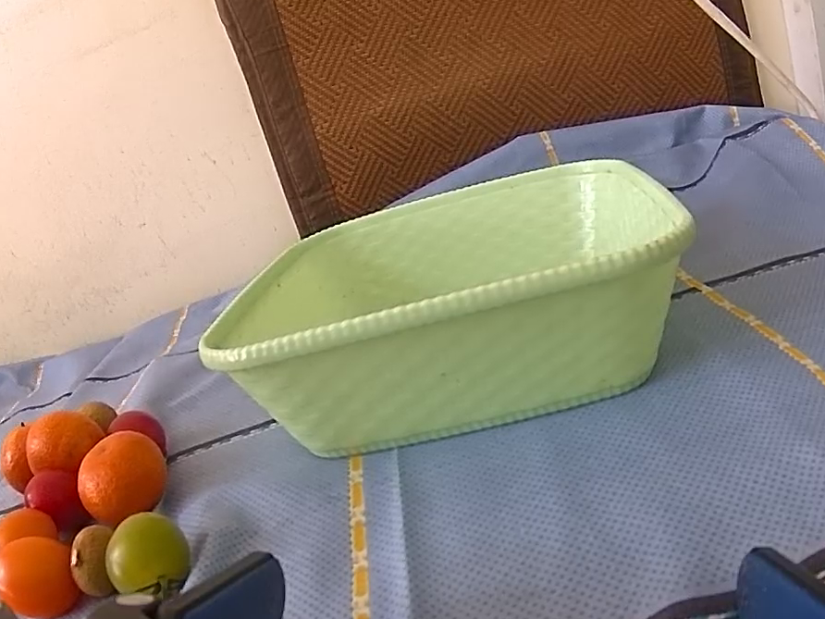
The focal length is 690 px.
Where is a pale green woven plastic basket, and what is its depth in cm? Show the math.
Position in the image: (470, 365)
Endpoints: (215, 371), (680, 258)
Apparent size = √((680 − 215)² + (371 − 258)²) = 479 px
Physical size ≈ 15.2 cm
Distance from the camera = focal length × physical size / apparent size = 690 × 15.2 / 479 = 21.9 cm
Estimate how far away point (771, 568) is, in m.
0.115
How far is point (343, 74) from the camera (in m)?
0.445
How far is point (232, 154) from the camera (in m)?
0.473
